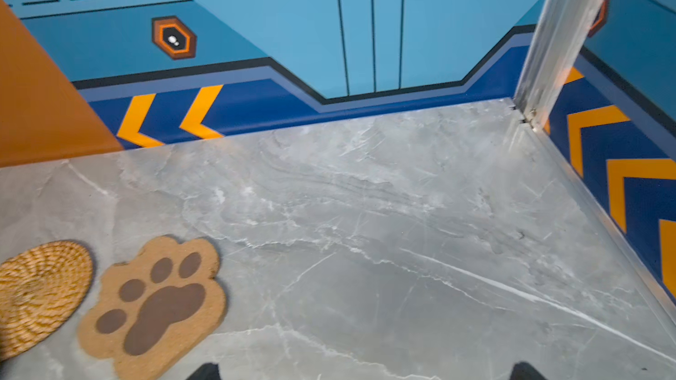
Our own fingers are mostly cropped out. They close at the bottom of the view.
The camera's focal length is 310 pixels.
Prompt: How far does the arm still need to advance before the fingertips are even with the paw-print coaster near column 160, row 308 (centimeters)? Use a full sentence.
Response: The along-axis distance from the fingertips to the paw-print coaster near column 160, row 308 works out to 13.9 centimeters.

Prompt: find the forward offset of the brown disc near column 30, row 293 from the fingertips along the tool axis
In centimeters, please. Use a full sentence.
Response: The fingertips would draw even with the brown disc near column 30, row 293 after a forward move of 15.6 centimeters.

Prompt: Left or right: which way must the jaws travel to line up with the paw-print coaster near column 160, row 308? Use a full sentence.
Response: Measured against the claw, the paw-print coaster near column 160, row 308 lies left.

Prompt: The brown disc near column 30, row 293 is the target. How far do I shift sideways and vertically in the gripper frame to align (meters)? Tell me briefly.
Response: You'd move 0.306 meters to the left and 0.106 meters down.

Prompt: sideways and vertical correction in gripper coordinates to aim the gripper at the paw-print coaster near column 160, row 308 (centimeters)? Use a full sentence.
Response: Move the gripper 17.9 centimeters to the left and 10.7 centimeters down.

